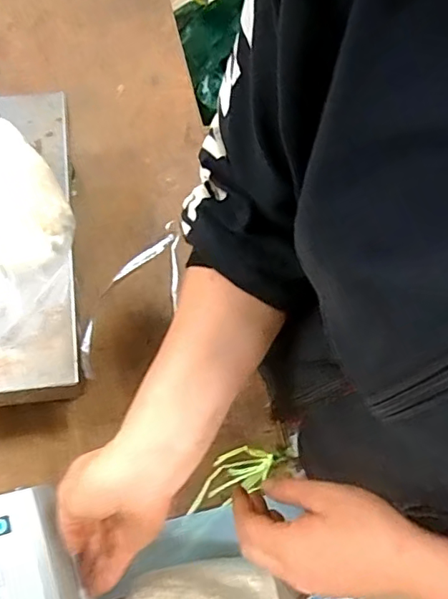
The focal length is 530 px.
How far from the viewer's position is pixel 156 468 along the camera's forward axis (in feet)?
1.30

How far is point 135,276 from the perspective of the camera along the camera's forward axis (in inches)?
27.32

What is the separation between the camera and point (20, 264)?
0.52m

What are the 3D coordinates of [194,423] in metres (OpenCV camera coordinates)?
(-0.025, 0.094, 0.404)

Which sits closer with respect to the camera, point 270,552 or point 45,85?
point 270,552

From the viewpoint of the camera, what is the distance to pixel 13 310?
1.655ft

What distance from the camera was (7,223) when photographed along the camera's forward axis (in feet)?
1.68

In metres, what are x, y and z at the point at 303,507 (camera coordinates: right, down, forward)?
(0.059, 0.161, 0.425)

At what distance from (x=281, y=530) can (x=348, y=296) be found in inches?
8.34

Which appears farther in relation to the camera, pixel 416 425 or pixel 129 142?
pixel 129 142

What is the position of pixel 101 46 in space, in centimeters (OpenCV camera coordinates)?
(-21.0, -42.9, 85.6)

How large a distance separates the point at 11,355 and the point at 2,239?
118 mm

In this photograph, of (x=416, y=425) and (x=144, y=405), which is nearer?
(x=416, y=425)

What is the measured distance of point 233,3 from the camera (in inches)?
46.53

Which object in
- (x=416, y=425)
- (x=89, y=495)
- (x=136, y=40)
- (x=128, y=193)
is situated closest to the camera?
(x=416, y=425)

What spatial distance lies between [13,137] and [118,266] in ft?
0.72

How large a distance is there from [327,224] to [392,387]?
3.43 inches

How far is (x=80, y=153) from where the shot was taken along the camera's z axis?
30.01 inches

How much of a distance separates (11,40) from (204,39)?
1.737ft

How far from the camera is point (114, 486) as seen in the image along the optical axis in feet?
1.28

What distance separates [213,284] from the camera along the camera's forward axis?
0.41m

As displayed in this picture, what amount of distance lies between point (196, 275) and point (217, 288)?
0.91 inches

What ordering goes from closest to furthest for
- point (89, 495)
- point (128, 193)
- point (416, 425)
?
point (416, 425) → point (89, 495) → point (128, 193)
